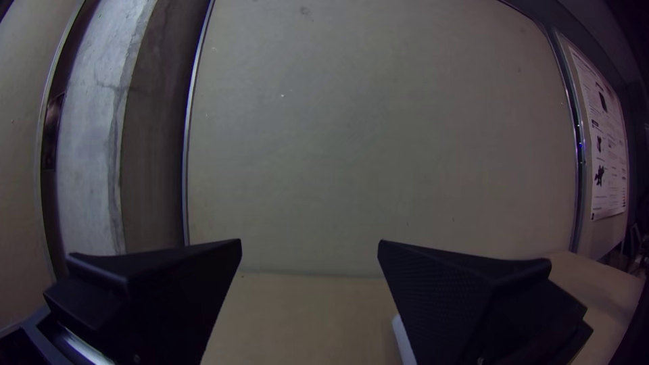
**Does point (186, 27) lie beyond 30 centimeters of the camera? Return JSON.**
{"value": true}

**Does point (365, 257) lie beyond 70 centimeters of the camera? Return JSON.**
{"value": false}

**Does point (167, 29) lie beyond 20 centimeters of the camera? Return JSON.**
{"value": true}

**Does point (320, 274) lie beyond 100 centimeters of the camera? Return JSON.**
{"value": false}

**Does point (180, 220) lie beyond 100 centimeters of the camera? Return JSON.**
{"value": false}

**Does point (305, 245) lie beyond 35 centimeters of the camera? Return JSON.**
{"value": true}

